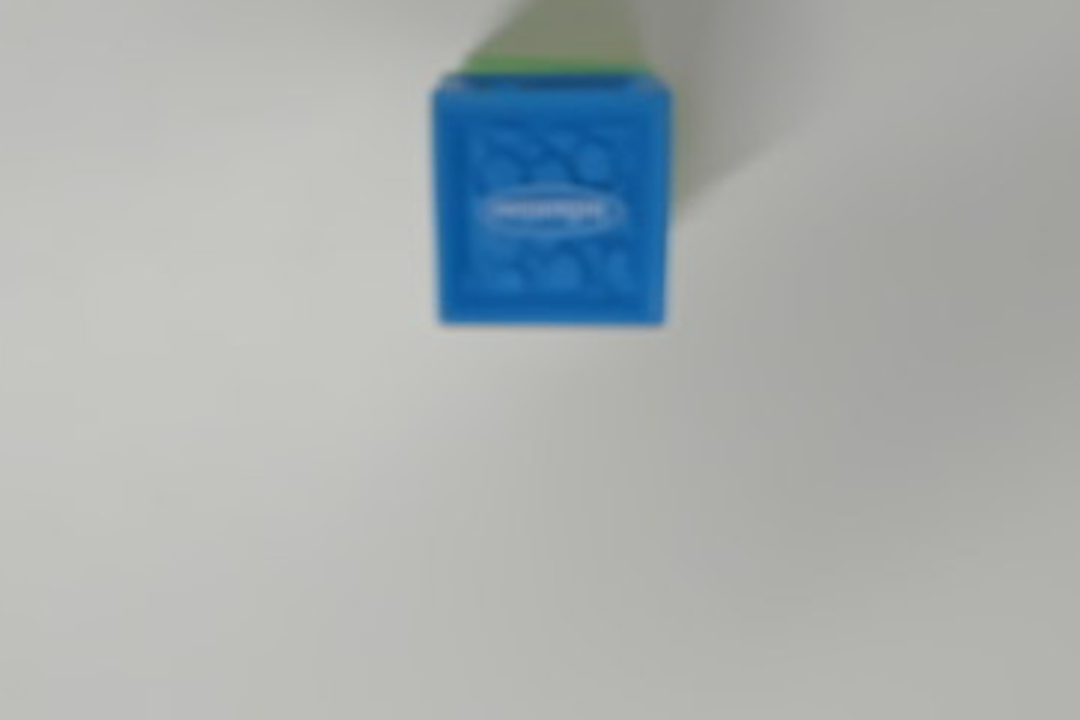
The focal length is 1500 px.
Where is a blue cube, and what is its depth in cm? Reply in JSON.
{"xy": [551, 162], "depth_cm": 34.3}
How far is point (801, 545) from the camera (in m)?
0.479
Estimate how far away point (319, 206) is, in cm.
44.9
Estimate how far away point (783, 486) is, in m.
0.473
